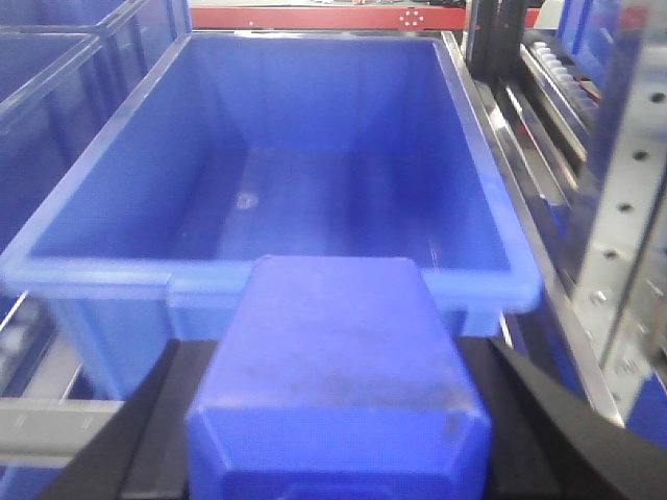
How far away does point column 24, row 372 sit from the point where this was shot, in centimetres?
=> About 48.4 cm
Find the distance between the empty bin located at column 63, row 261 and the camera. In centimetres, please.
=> About 34.5 cm
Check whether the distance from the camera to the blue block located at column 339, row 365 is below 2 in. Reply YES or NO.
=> NO
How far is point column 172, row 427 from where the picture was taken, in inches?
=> About 3.2 in
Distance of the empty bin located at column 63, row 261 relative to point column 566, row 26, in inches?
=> About 33.7 in
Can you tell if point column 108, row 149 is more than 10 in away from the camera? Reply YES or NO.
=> YES
